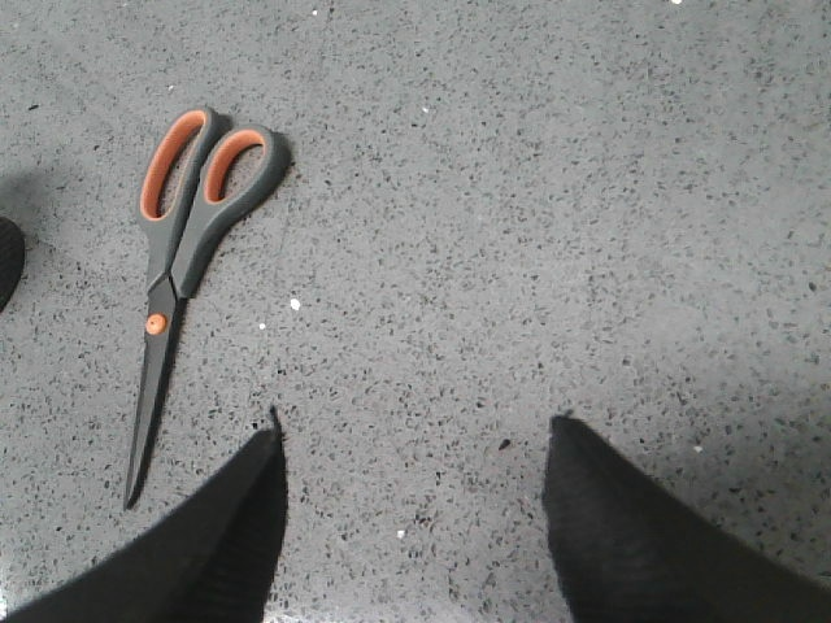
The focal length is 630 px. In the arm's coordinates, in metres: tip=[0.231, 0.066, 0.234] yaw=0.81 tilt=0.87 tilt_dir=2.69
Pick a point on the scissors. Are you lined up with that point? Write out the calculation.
Scissors: pixel (186, 234)
Where the gripper would land, going straight down: (547, 532)
Error right in the image ≈ -0.154 m
Error up in the image ≈ 0.146 m
Image right, in the arm's axes = (cos(yaw), sin(yaw)) = (cos(0.81), sin(0.81)) = (0.689, 0.724)
Image up, in the arm's axes = (-sin(yaw), cos(yaw)) = (-0.724, 0.689)
Move = error right · image right + error up · image up = -0.154 · (0.689, 0.724) + 0.146 · (-0.724, 0.689) = (-0.212, -0.011) m
Goal = tip + move = (0.231, 0.066) + (-0.212, -0.011) = (0.019, 0.055) m
Distance to move = √((-0.212)² + (-0.011)²) = 0.212 m
Lined up (within 0.02 m)? 0.212 ≥ 0.02, so no
